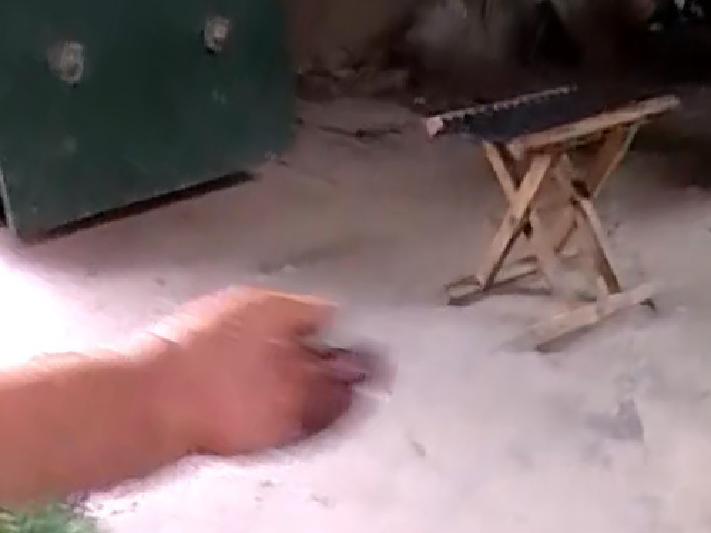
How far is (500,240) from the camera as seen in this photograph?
5.154 feet

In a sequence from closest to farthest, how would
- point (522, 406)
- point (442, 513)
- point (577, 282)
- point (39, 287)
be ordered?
point (442, 513), point (522, 406), point (577, 282), point (39, 287)

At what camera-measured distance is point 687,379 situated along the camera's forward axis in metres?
1.324

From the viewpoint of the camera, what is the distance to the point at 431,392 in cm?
129.8

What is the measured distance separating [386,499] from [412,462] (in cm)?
6.0

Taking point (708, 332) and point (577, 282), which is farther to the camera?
point (577, 282)

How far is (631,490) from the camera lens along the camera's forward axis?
1.025m

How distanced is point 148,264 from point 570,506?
1024mm

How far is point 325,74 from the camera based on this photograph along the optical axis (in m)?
2.577

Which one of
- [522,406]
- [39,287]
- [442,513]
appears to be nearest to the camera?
[442,513]

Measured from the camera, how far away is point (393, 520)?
1149 millimetres

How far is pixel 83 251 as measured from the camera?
176.9cm

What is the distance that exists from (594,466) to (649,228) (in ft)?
3.398

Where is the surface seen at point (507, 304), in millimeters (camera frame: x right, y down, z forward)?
(262, 65, 1558)

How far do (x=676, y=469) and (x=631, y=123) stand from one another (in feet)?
1.815

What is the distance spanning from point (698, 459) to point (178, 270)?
1042mm

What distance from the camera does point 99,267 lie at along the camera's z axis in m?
1.785

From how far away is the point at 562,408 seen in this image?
4.096 feet

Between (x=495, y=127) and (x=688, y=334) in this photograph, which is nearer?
(x=688, y=334)

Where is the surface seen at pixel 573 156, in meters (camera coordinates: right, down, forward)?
(0.338, -0.172, 1.408)

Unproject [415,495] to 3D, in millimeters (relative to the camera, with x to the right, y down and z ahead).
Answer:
(77, 294, 1156)

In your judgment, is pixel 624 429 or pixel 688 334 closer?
pixel 624 429

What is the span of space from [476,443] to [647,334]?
14.21 inches
